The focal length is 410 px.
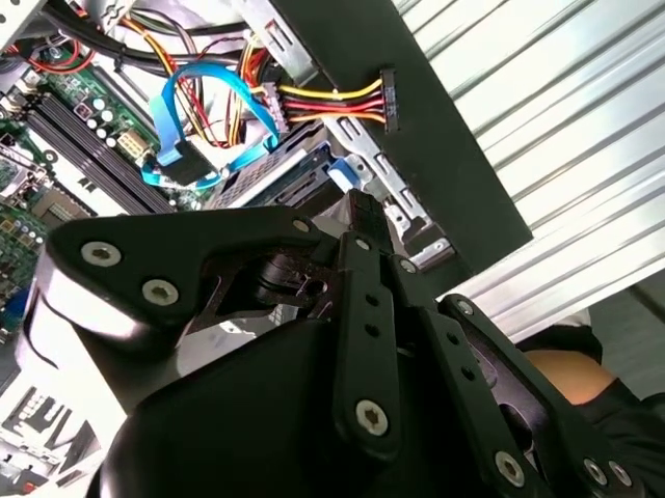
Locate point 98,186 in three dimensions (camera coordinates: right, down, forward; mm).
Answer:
(-197, -51, 345)

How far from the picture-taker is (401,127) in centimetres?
17.7

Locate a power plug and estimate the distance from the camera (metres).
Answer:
(387,99), 0.157 metres

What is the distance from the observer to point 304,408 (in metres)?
0.070

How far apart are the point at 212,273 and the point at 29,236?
37.1cm

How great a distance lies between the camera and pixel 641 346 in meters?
1.398

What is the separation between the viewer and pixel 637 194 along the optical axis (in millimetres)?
391

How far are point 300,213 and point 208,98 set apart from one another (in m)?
0.242

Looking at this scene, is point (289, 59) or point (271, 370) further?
point (289, 59)

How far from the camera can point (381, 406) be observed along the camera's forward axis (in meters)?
0.068

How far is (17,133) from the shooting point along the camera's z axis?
1.072 feet

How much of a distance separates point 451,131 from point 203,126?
17.0cm

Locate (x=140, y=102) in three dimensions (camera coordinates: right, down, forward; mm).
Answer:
(-151, -115, 325)

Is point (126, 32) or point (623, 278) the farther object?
point (623, 278)

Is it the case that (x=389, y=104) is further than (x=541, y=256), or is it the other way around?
(x=541, y=256)

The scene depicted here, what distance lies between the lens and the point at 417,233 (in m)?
0.212

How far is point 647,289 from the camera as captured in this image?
1265 mm

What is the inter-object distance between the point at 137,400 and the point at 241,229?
0.152ft
